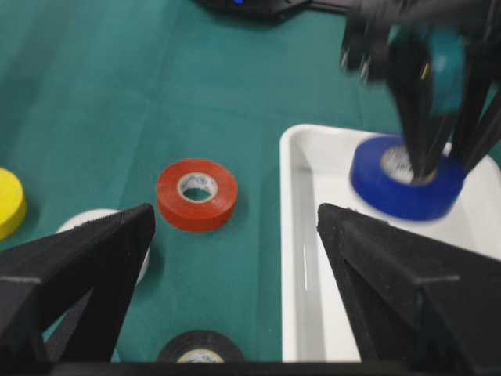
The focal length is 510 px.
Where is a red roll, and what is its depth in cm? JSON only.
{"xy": [200, 215], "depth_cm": 43.5}
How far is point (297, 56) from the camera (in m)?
0.650
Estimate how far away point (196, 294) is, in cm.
40.5
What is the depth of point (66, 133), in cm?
50.1
